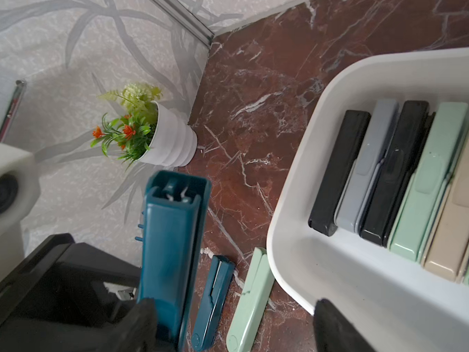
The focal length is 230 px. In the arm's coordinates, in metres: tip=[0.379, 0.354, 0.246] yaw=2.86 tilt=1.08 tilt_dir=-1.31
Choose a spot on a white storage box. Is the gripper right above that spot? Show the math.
White storage box: pixel (443, 333)
Spot straight below the gripper: (383, 292)
Gap right in the picture ≈ 0.042 m
Gap up in the picture ≈ -0.030 m
Picture right, in the arm's axes = (cos(yaw), sin(yaw)) = (cos(2.86), sin(2.86)) = (-0.961, 0.278)
Picture up, in the arm's axes = (-sin(yaw), cos(yaw)) = (-0.278, -0.961)
Move = gap right × picture right + gap up × picture up = 0.042 × (-0.961, 0.278) + (-0.030) × (-0.278, -0.961) = (-0.032, 0.041) m
New position = tip + move = (0.379, 0.354) + (-0.032, 0.041) = (0.347, 0.395) m
Distance to move = √((-0.032)² + 0.041²) = 0.052 m
Lined up (within 0.02 m)? 0.052 ≥ 0.02, so no
